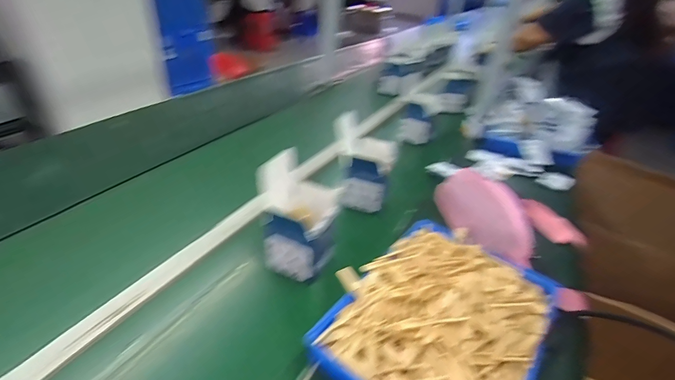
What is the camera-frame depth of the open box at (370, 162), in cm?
71.5
